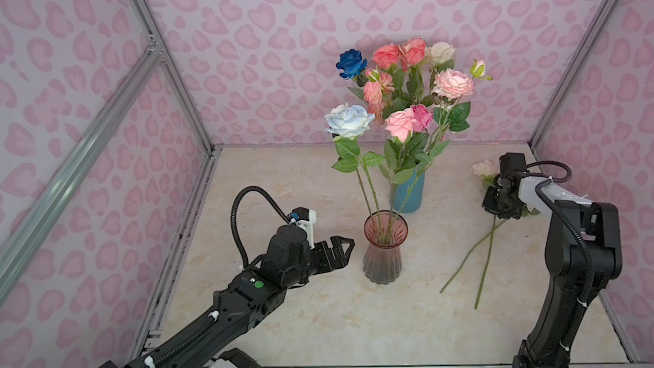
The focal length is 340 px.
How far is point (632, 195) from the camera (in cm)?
85.3
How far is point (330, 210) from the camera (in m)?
1.058
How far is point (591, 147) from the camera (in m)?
1.002
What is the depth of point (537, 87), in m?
1.089
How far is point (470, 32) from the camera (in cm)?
96.0
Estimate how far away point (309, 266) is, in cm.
69.3
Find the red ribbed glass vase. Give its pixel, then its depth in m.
(385, 231), 0.822 m
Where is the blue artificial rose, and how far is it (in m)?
(352, 64), 0.793 m
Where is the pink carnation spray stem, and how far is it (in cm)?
(374, 90), 76.3 cm
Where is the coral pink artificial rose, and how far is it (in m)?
(385, 56), 0.814 m
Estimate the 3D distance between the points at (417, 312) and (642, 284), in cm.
54.4
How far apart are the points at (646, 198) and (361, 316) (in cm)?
73.5
